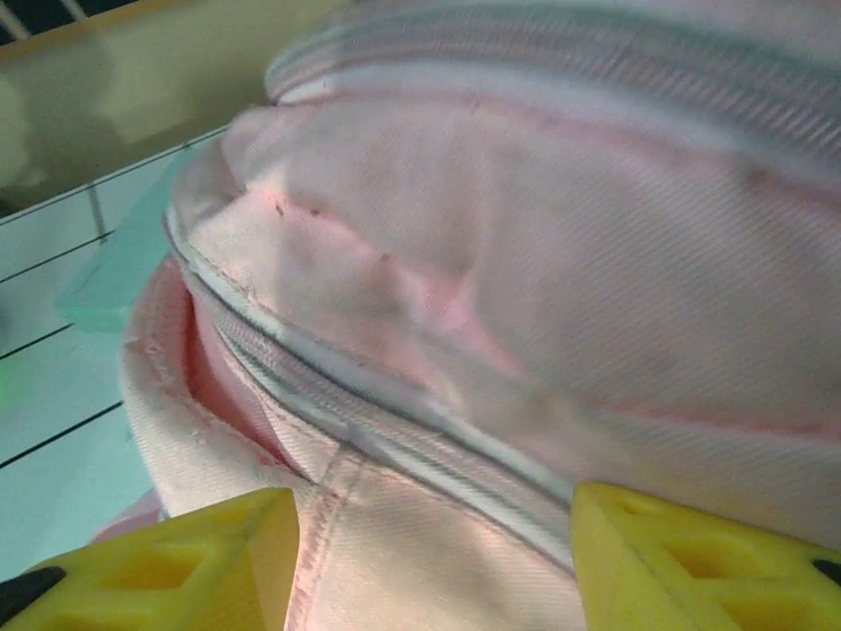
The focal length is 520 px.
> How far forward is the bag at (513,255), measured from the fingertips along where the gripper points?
1.2 centimeters
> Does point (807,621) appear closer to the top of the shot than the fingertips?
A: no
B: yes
A
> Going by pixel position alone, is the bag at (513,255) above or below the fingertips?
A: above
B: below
A
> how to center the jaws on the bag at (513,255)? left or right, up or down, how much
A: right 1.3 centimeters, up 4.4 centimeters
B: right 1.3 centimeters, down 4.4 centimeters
A
